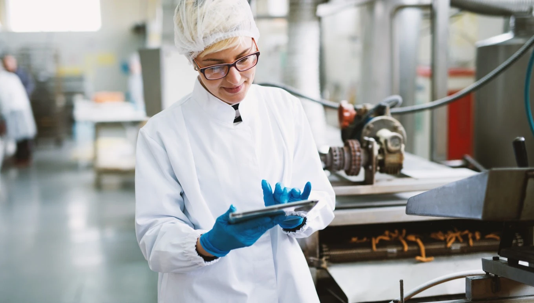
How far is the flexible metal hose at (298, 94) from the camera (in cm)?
208.8
